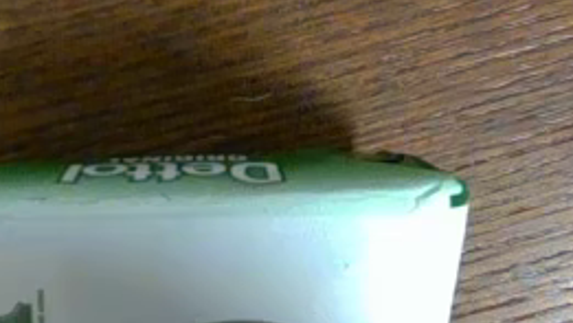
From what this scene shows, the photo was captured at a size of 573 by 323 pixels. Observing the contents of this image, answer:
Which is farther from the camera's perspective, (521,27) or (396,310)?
(521,27)

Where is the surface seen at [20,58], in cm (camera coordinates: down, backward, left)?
(-1.2, -8.3, 3.2)

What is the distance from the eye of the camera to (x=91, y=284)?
0.060 m

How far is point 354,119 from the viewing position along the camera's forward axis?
0.294 feet

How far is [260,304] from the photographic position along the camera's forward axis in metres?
0.062

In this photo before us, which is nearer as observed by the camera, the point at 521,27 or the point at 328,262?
the point at 328,262

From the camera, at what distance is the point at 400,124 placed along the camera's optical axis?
0.091 metres

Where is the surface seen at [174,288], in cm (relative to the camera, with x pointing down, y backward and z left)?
(1.1, -6.1, 1.0)

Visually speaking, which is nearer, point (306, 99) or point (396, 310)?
point (396, 310)

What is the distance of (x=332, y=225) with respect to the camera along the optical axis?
2.45 inches

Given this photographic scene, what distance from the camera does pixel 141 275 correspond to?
0.197 ft

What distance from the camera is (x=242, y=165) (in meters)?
0.075

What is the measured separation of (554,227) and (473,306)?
0.047 feet

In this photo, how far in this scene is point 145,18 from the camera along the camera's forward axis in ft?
0.278

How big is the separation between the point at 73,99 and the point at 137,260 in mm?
32

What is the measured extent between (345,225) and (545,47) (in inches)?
1.68

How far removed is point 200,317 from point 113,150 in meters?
0.033

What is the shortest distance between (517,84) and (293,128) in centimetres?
2.7

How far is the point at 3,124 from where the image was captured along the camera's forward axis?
8.4 cm

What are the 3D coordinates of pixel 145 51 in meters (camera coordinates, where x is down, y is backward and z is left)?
(-0.013, -0.085, 0.017)

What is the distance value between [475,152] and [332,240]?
0.036 metres
